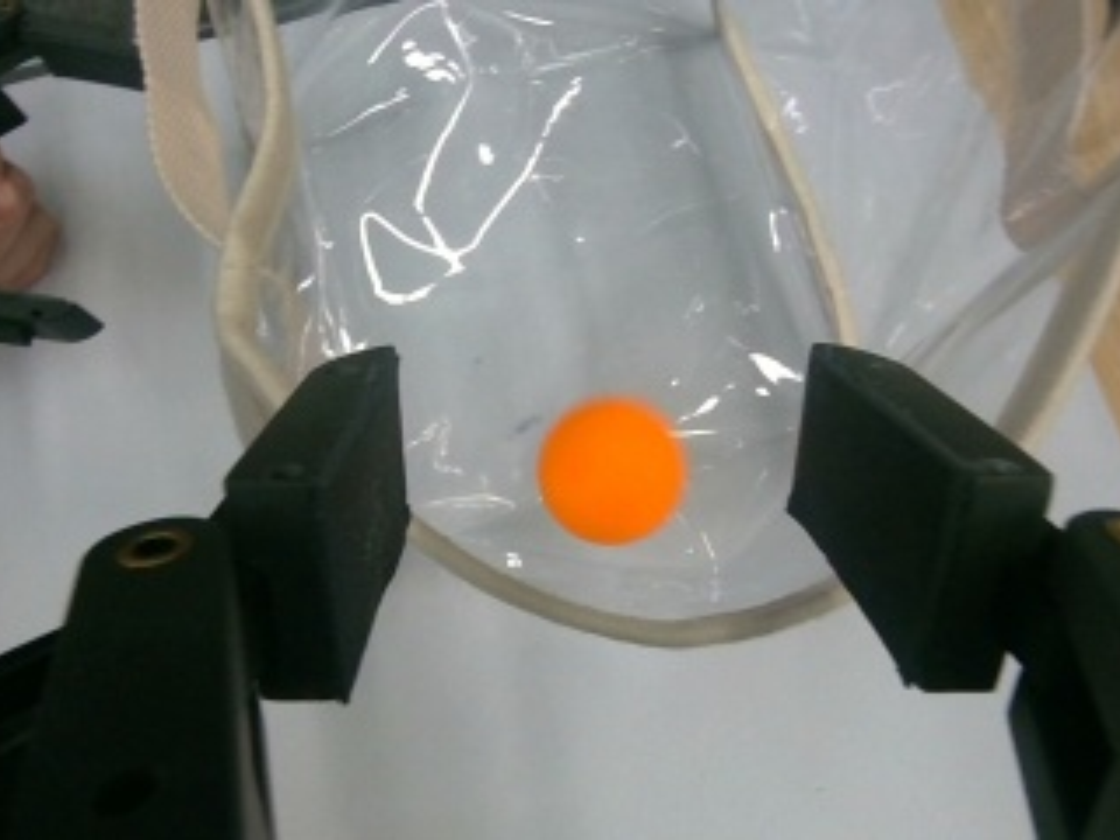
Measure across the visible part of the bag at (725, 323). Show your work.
True size: about 13.4 cm
Edge pixels: (218, 323), (1100, 323)
Size in the image = 1100 - 218 = 882 px
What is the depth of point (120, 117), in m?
0.370
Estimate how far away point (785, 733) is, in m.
0.299
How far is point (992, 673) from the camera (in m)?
0.081
